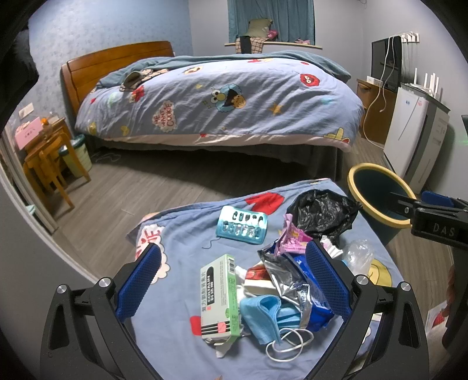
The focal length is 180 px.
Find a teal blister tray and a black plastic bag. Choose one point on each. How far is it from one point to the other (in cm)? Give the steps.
Teal blister tray: at (239, 224), depth ≈ 36.1 cm
Black plastic bag: at (321, 212), depth ≈ 32.7 cm
Gap in the image plane ≈ 16.3 cm
Depth gap = 36.1 − 32.7 = 3.4 cm
Total distance = √(gap in the image plane² + depth gap²) = √(16.3² + 3.4²) = 16.7 cm
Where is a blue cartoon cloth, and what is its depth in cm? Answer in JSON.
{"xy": [166, 321], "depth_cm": 22.4}
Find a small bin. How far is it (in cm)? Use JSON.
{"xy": [85, 161], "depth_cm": 103.2}
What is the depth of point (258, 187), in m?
0.814
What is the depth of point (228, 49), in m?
2.432
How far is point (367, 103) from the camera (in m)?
1.045
